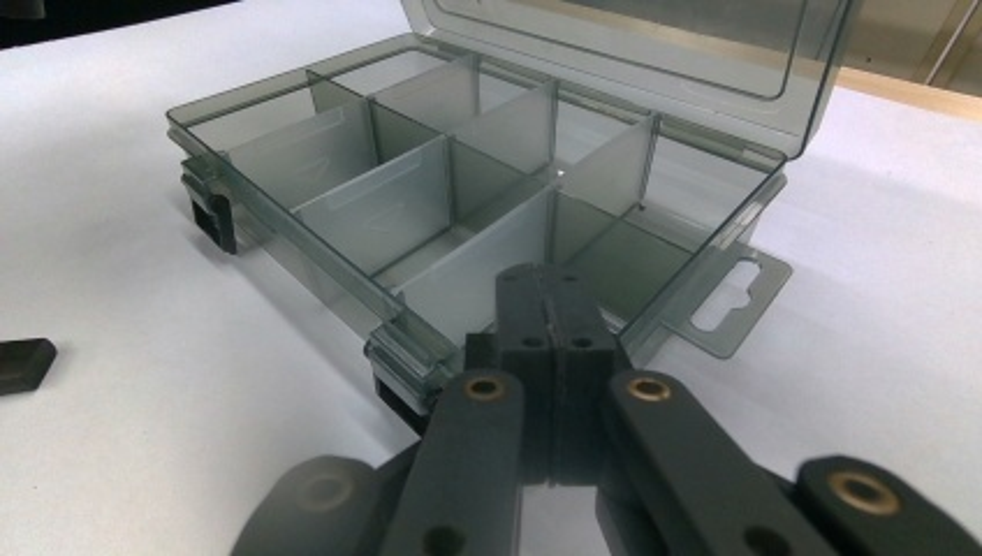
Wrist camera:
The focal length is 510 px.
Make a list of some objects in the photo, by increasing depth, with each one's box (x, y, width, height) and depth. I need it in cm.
1. black plastic part: [794, 456, 188, 100]; 6.1 cm
2. black plastic part: [604, 371, 232, 185]; 6.1 cm
3. black plastic part: [380, 371, 143, 185]; 6.1 cm
4. black plastic part: [232, 456, 150, 100]; 6.2 cm
5. black plastic part: [373, 378, 55, 58]; 13.1 cm
6. clear plastic compartment box: [169, 0, 686, 415]; 17.0 cm
7. black plastic part: [192, 195, 44, 60]; 18.6 cm

